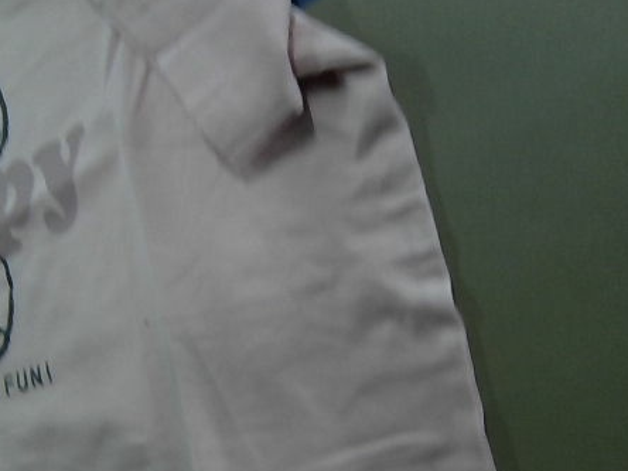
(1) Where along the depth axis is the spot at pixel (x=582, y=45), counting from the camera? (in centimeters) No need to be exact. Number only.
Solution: 20
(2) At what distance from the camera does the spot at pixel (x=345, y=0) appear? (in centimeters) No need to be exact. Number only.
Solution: 24
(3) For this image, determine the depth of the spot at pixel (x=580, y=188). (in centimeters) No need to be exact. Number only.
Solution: 20
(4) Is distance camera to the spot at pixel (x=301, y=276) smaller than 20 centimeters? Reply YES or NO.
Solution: NO
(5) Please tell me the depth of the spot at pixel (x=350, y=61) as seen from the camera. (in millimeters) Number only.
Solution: 229
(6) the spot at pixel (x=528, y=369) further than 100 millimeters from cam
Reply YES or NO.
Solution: YES
